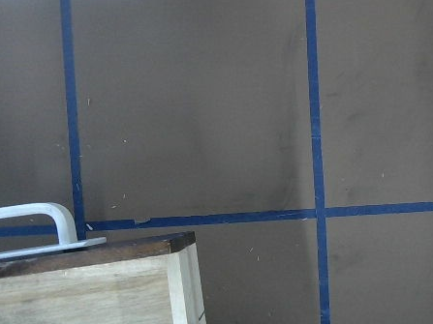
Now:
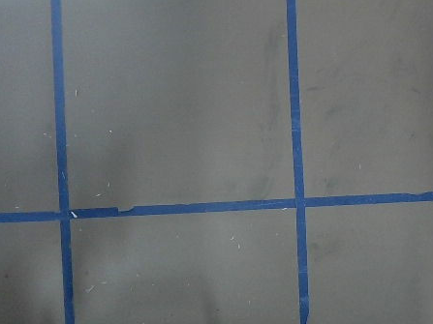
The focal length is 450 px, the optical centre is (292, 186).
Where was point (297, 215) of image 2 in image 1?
[318, 225]
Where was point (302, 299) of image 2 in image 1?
[323, 311]
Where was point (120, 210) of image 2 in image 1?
[136, 222]
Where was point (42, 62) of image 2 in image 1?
[52, 70]
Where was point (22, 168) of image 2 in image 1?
[36, 180]
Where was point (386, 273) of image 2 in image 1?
[410, 284]
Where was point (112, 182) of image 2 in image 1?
[128, 193]
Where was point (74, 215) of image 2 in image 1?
[89, 227]
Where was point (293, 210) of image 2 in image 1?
[314, 220]
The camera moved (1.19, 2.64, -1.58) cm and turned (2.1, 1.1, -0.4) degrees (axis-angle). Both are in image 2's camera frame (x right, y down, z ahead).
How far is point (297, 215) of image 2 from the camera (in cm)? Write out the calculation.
Match in image 1: (318, 225)
Lens distortion: small
Without the rotation = (318, 225) rotated by (-2.1, -1.1, 0.4) degrees = (309, 242)
Shift in y = 242 − 215 = 27 px
Pixels from centre = 242 − 186 = 56 px
Depth = (focal length × move down − pixels from centre × move ahead) / shift = (450 × 2.64 − 56 × (-1.58)) / 27 = (1188 − (-88.48)) / 27 = 1276.48 / 27 = 47.3 cm
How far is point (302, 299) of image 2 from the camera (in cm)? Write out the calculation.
Match in image 1: (323, 311)
Lens distortion: small
Without the rotation = (323, 311) rotated by (-2.1, -1.1, 0.4) degrees = (314, 329)
Shift in y = 329 − 299 = 30 px
Pixels from centre = 329 − 186 = 143 px
Depth = (focal length × move down − pixels from centre × move ahead) / shift = (450 × 2.64 − 143 × (-1.58)) / 30 = (1188 − (-225.94)) / 30 = 1413.94 / 30 = 47.1 cm
